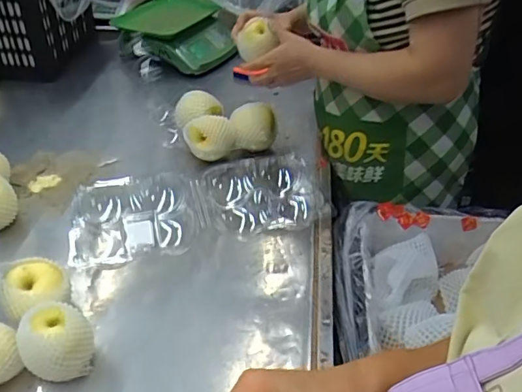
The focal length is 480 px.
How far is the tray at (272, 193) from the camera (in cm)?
85.1
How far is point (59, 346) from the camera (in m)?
0.565
